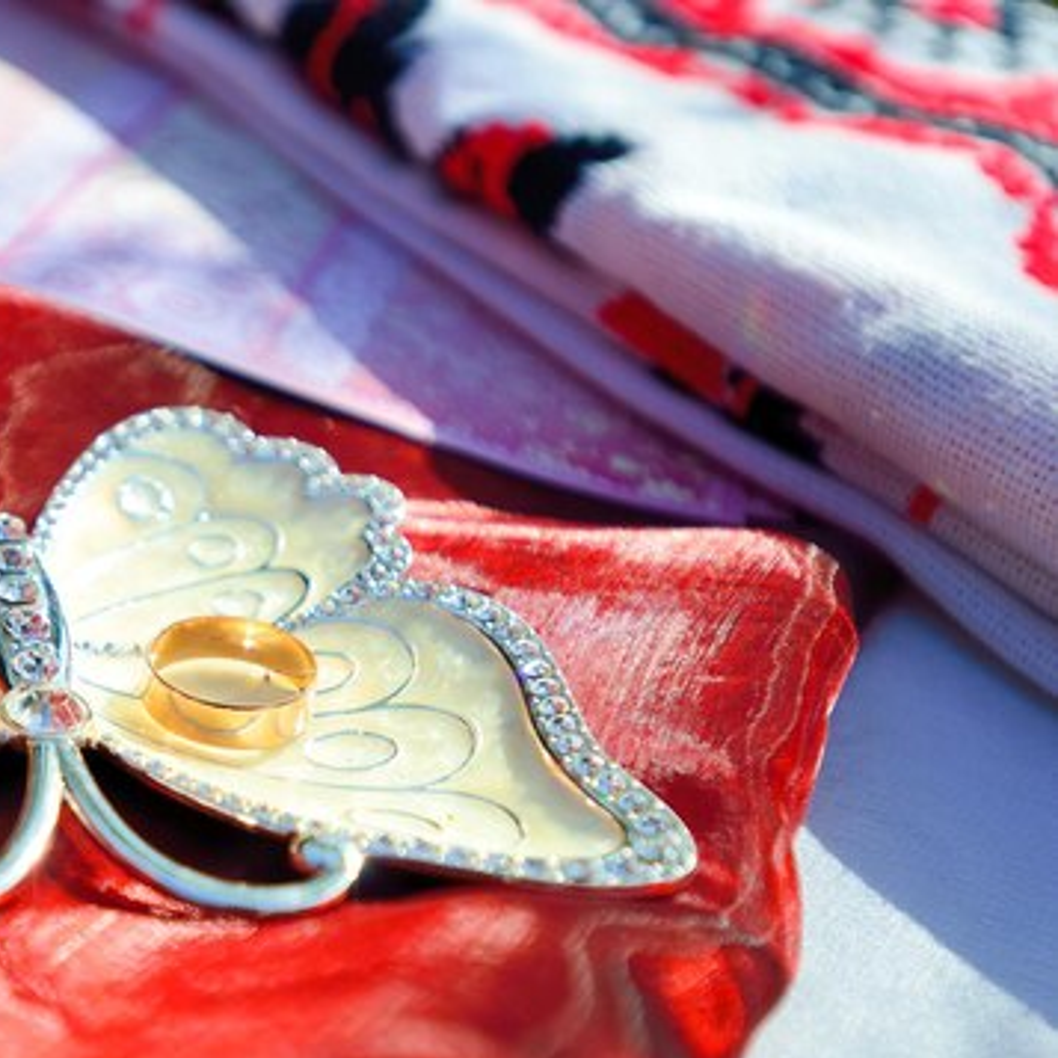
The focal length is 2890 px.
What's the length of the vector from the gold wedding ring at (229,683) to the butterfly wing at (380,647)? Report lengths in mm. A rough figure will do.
25
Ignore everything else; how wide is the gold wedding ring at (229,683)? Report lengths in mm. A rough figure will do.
20
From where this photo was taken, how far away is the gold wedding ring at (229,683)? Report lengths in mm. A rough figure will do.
356
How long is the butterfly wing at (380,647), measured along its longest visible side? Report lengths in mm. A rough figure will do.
92
